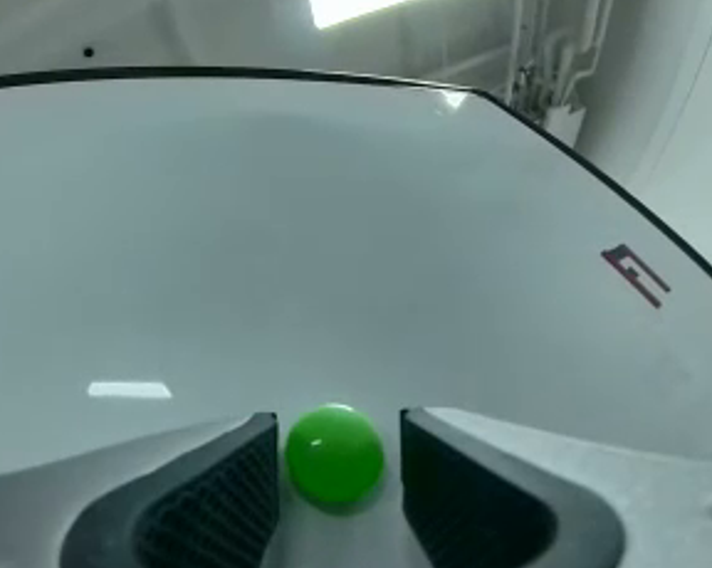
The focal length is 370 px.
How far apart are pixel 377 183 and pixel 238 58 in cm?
214.6

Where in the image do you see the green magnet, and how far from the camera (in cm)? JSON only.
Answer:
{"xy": [337, 460], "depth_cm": 11.6}

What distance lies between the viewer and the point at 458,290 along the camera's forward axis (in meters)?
0.184

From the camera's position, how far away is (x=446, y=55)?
2.340m

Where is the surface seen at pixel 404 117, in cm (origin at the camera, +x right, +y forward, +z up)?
(4.6, 31.7, 15.1)

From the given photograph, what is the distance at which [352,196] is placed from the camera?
0.212 meters

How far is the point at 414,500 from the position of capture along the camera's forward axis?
0.353 ft

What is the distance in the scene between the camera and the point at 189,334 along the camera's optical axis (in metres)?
0.130

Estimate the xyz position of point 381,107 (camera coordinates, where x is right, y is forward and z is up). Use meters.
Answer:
(0.026, 0.319, 0.162)

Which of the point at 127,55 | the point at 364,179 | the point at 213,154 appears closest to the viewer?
the point at 213,154

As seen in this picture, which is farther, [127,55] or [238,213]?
[127,55]

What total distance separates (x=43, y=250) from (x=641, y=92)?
3.573 meters

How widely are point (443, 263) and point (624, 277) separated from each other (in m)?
0.150

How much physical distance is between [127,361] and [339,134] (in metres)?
0.213

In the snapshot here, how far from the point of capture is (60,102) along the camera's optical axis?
0.656 feet

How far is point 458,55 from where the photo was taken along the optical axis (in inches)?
93.57

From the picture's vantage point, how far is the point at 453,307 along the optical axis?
175mm
